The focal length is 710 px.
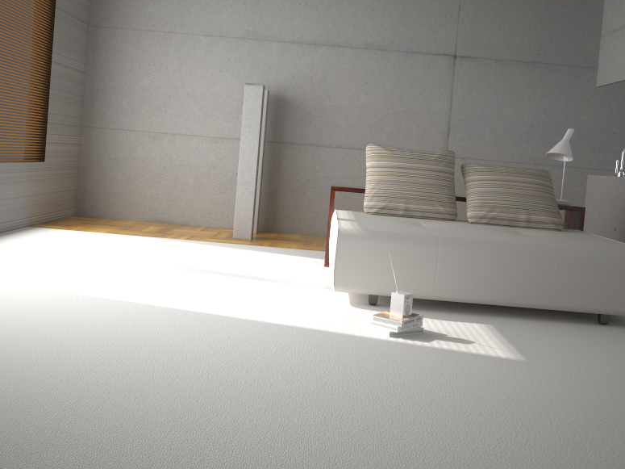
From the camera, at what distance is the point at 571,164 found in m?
8.57

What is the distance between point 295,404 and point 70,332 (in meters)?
1.37

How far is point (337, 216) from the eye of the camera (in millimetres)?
5472

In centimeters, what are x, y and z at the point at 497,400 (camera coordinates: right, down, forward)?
(79, 70, 308)

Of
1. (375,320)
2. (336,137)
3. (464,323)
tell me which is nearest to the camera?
(375,320)

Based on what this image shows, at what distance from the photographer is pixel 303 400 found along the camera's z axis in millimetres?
2889

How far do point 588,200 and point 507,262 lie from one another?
3437mm

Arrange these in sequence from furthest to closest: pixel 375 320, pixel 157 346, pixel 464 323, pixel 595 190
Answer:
pixel 595 190, pixel 464 323, pixel 375 320, pixel 157 346

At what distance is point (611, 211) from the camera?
701cm

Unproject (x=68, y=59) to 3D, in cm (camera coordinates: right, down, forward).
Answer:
(-275, -197, 794)

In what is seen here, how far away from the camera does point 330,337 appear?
392 centimetres

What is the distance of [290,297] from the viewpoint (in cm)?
489

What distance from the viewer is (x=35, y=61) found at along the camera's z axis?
7631mm

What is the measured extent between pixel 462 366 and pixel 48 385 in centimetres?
190

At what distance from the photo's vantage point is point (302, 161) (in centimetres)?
863

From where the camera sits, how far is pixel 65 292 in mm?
4475

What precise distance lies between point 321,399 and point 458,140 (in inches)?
243

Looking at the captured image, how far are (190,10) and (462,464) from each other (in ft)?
23.8

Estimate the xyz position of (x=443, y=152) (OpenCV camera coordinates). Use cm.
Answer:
(116, -72, 623)

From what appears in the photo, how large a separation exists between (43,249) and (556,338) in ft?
13.6

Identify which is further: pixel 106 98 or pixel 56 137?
pixel 106 98

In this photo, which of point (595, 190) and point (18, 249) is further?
point (595, 190)

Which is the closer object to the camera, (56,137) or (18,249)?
(18,249)
